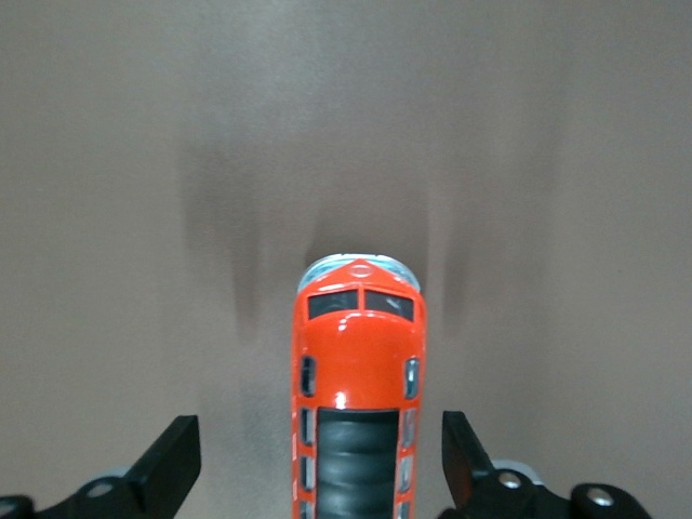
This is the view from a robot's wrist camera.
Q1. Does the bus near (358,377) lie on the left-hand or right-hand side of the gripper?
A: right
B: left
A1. A

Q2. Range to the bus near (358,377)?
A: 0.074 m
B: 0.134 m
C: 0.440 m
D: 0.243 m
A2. B

